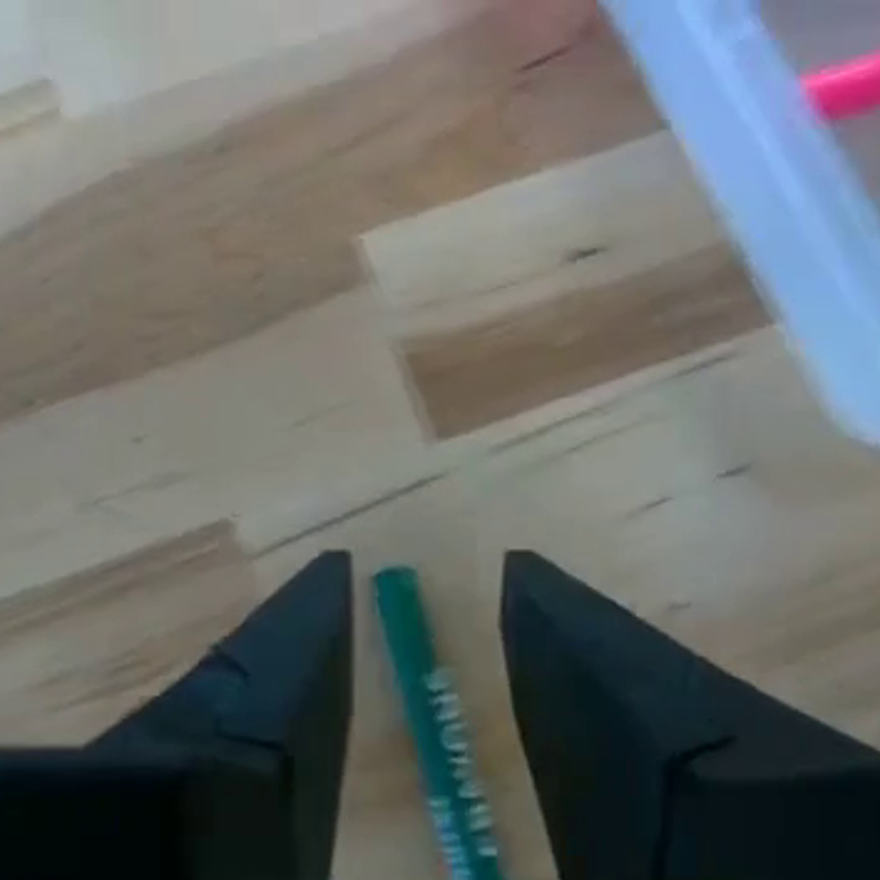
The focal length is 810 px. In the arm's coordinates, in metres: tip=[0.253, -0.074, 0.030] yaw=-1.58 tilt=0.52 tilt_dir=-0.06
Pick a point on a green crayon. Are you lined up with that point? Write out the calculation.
Green crayon: at (428, 709)
Where the gripper would land: (412, 595)
Gap right in the image ≈ 0.003 m
Gap up in the image ≈ -0.020 m
Image right, in the arm's axes = (cos(yaw), sin(yaw)) = (cos(-1.58), sin(-1.58)) = (-0.009, -1.000)
Image up, in the arm's axes = (-sin(yaw), cos(yaw)) = (1.000, -0.009)
Move = gap right * image right + gap up * image up = 0.003 * (-0.009, -1.000) + (-0.020) * (1.000, -0.009) = (-0.020, -0.003) m
Goal = tip + move = (0.253, -0.074) + (-0.020, -0.003) = (0.233, -0.077) m
Distance to move = sqrt((-0.020)^2 + (-0.003)^2) = 0.02022 m
Lined up (within 0.02 m)? 0.02022 >= 0.02, so no
